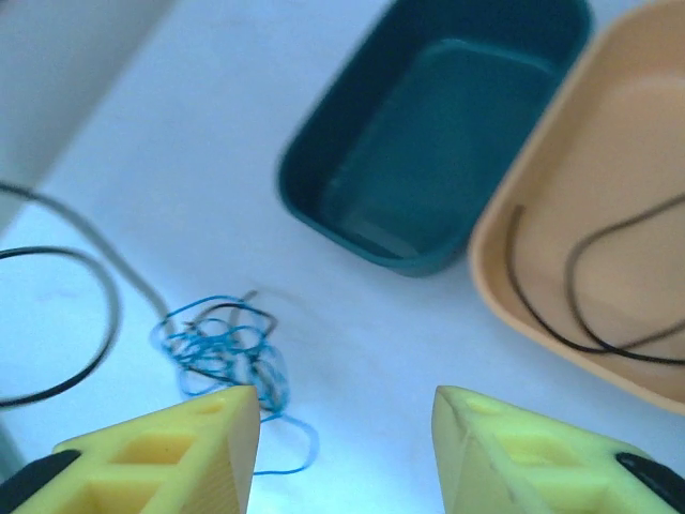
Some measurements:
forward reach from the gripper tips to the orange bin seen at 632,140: 24 centimeters
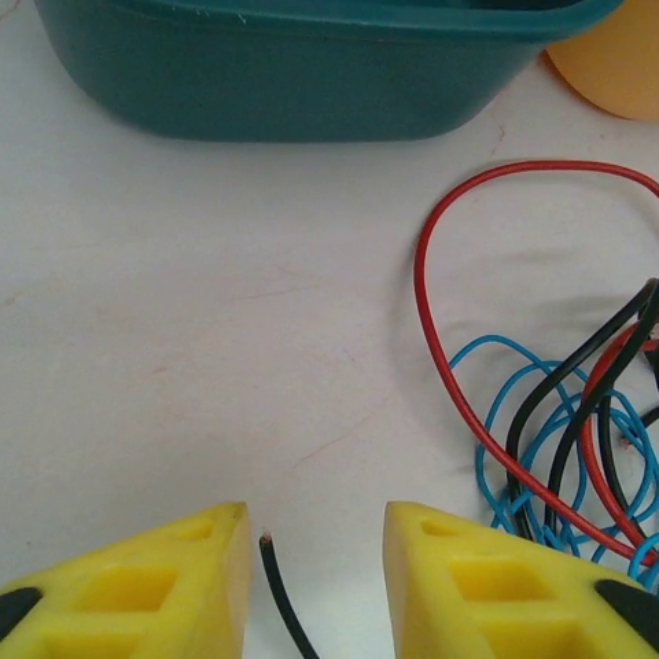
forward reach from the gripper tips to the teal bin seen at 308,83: 7 centimeters
